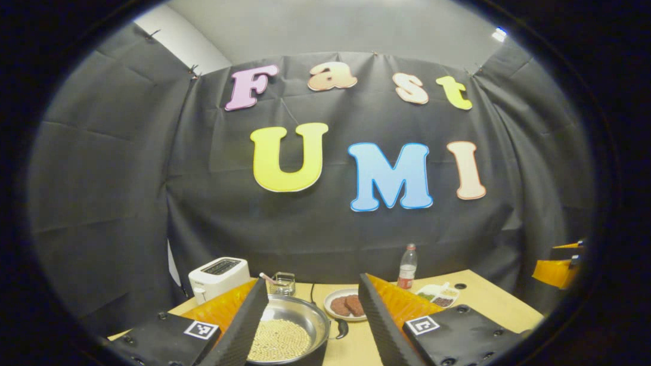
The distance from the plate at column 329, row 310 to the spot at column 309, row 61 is 1.396 m.
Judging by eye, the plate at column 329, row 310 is 0.481 m from the camera.
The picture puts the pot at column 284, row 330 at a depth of 0.324 m.
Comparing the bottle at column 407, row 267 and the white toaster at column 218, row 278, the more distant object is the bottle.
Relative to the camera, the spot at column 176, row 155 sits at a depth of 0.803 m.
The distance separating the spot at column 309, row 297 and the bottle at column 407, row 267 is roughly 0.385 m.
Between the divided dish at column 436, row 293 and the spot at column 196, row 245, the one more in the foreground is the divided dish at column 436, row 293.
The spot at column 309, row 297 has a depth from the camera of 0.595 m.
